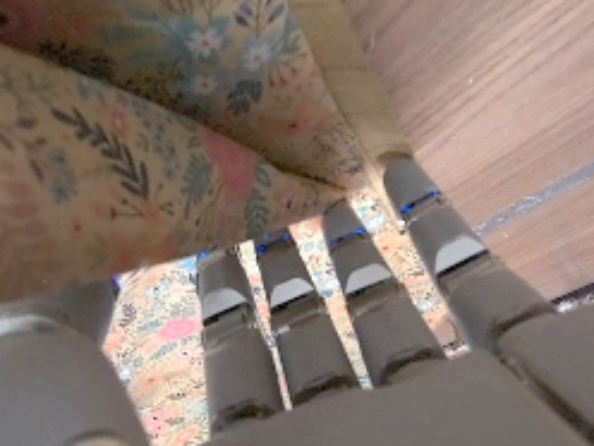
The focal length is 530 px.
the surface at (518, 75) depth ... 0.14 m.
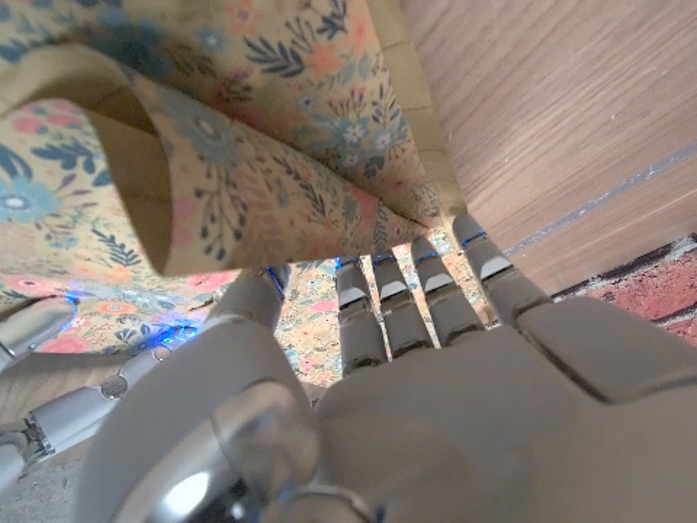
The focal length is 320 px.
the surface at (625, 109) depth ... 0.12 m.
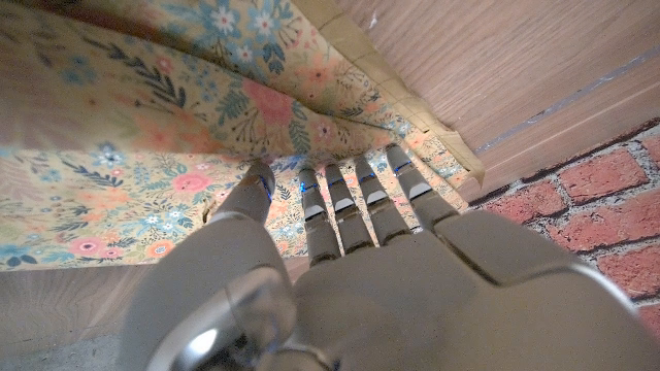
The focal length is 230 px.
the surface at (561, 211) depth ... 0.40 m.
